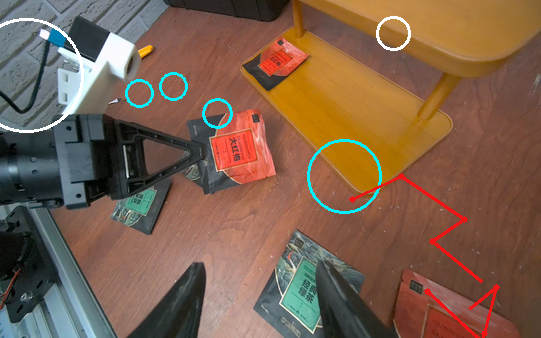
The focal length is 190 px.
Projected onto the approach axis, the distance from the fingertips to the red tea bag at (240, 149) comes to 15.7 cm.
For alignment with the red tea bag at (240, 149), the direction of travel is left.
